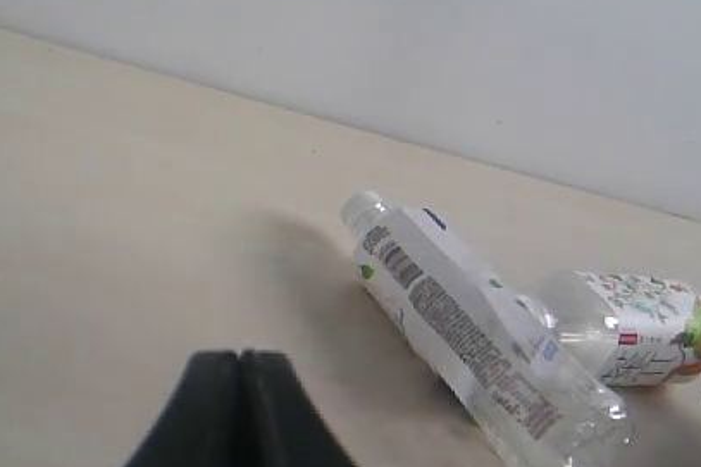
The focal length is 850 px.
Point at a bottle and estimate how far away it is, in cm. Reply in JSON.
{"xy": [557, 424], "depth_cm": 40.6}
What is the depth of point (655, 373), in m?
0.542
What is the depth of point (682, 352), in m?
0.541
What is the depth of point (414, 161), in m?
0.742
